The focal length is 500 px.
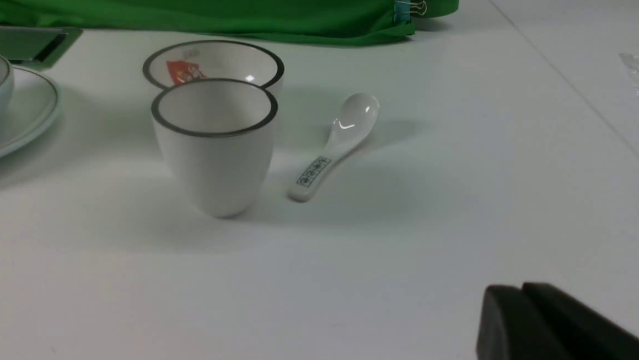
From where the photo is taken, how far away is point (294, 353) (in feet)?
0.869

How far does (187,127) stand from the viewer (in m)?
0.346

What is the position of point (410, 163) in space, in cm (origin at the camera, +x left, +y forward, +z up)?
(-7.7, 41.8, 1.4)

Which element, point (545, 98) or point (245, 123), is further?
point (545, 98)

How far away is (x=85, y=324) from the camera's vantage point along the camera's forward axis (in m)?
0.274

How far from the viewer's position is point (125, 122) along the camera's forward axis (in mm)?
448

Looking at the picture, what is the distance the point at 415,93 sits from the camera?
52.9 centimetres

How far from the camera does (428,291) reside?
11.99 inches

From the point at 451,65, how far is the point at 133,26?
1.255 feet

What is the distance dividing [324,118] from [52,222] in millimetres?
241

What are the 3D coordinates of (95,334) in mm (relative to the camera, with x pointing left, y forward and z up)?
(119, 269, -82)

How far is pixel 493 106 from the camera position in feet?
1.677

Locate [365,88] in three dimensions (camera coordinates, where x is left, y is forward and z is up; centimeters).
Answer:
(-4.9, 53.0, 9.7)

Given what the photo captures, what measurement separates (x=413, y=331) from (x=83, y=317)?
18.2 cm

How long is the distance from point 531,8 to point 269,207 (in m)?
0.647

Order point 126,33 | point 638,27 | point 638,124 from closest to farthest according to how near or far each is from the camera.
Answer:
1. point 638,124
2. point 126,33
3. point 638,27

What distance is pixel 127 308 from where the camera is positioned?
28.4 centimetres

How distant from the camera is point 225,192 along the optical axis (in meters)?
0.317

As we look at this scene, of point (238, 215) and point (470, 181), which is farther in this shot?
point (470, 181)

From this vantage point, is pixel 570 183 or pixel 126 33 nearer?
pixel 570 183

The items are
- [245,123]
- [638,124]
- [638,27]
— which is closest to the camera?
[245,123]

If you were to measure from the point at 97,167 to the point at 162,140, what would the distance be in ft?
0.408

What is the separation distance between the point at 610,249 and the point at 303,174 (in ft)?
0.740
